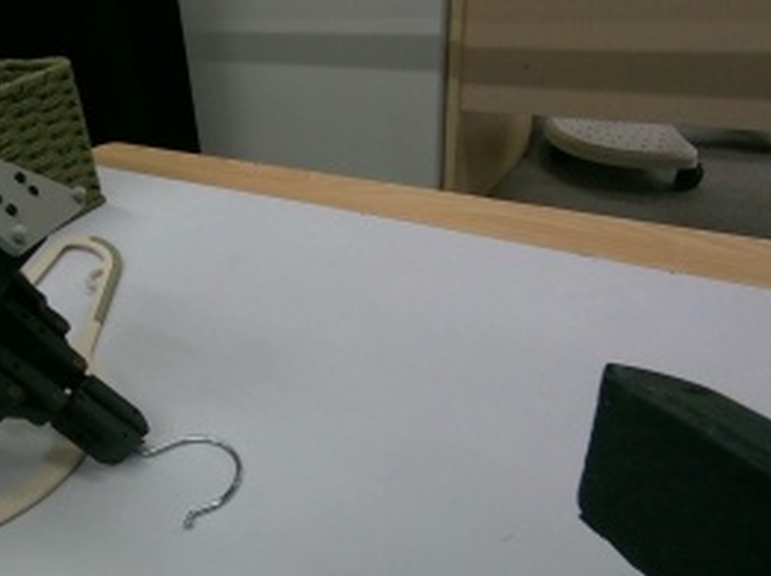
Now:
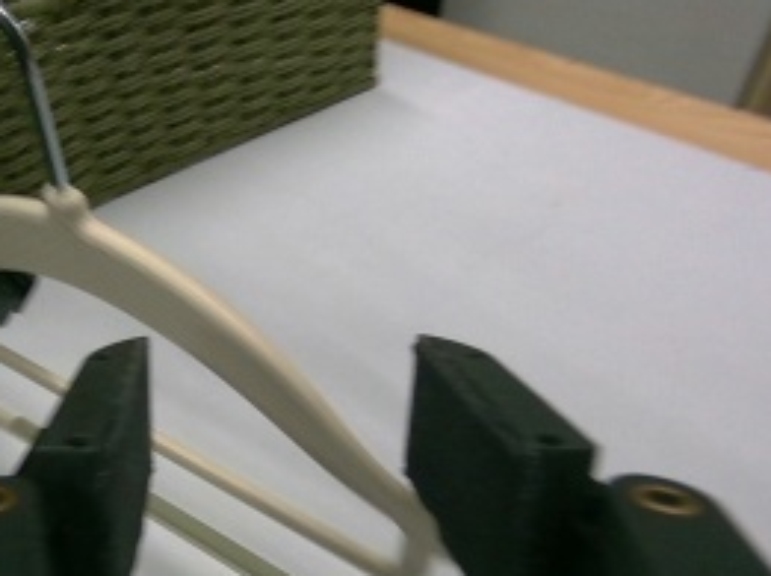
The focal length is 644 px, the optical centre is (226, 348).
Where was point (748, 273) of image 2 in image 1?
[356, 279]
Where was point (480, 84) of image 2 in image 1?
[182, 188]
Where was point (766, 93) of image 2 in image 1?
[453, 169]
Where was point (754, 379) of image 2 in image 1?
[357, 344]
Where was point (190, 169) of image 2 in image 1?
out of view
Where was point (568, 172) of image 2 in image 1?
[243, 238]
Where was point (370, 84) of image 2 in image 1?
[101, 201]
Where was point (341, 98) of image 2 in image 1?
[79, 215]
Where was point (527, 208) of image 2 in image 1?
[213, 267]
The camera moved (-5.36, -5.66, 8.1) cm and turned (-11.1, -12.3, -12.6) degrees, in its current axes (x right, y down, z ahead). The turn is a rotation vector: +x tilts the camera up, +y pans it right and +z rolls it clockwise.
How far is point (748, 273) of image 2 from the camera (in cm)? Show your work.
Match in image 1: (356, 279)
Lens distortion: small
With the camera's turn undone = (356, 279) rotated by (11.1, 12.3, 12.6) degrees = (545, 189)
Disparity in x = 545 − 748 = -203 px
Pixels from centre = 545 − 226 = 319 px
Depth = (focal length × move right − pixels from centre × move ahead) / disparity = (644 × (-5.36) − 319 × 8.1) / (-203) = (-3451.84 − 2583.9) / (-203) = -6035.74 / (-203) = 29.7 cm
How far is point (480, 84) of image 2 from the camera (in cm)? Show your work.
Match in image 1: (182, 188)
Lens distortion: small
With the camera's turn undone = (182, 188) rotated by (11.1, 12.3, 12.6) degrees = (376, 53)
Disparity in x = 376 − 480 = -104 px
Pixels from centre = 376 − 226 = 150 px
Depth = (focal length × move right − pixels from centre × move ahead) / disparity = (644 × (-5.36) − 150 × 8.1) / (-104) = (-3451.84 − 1215) / (-104) = -4666.84 / (-104) = 44.9 cm
